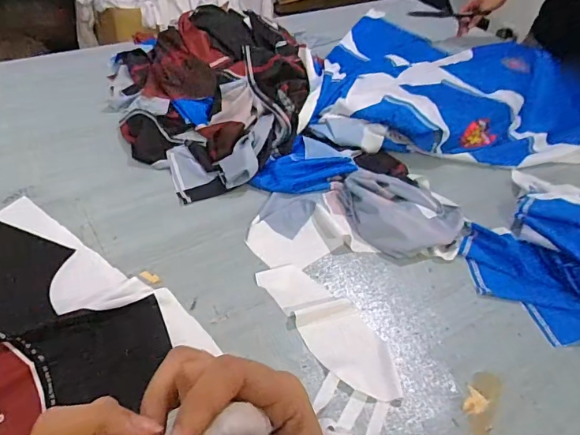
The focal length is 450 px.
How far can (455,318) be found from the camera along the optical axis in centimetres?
61.1

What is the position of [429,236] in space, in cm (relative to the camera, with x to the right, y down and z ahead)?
(21.6, 2.9, 71.1)

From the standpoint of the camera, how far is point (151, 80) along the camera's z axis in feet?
2.96

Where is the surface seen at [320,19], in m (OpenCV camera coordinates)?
(0.095, -0.625, 1.428)

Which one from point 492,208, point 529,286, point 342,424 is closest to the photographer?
point 342,424

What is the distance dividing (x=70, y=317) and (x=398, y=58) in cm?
99.5

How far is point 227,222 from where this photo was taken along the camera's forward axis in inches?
27.57

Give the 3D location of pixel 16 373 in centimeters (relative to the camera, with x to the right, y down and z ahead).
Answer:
(-30.6, 17.4, 48.8)

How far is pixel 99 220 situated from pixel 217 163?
217 mm

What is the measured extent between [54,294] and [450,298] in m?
0.54

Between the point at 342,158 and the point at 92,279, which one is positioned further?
the point at 342,158

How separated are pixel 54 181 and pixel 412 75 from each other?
81.1 centimetres

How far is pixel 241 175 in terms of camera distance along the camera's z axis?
2.427ft

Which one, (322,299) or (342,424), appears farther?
(322,299)

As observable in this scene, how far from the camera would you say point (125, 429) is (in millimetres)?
170

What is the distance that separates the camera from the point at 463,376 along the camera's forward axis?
0.55 meters

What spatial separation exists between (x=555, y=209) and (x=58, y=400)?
746 mm

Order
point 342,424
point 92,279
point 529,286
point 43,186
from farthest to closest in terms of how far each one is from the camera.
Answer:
point 43,186
point 529,286
point 92,279
point 342,424

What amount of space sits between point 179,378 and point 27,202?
2.016 feet

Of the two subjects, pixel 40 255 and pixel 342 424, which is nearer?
pixel 342 424

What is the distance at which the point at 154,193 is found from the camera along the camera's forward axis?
72.9 centimetres

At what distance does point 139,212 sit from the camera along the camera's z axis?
692 mm

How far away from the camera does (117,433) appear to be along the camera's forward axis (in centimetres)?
16.8
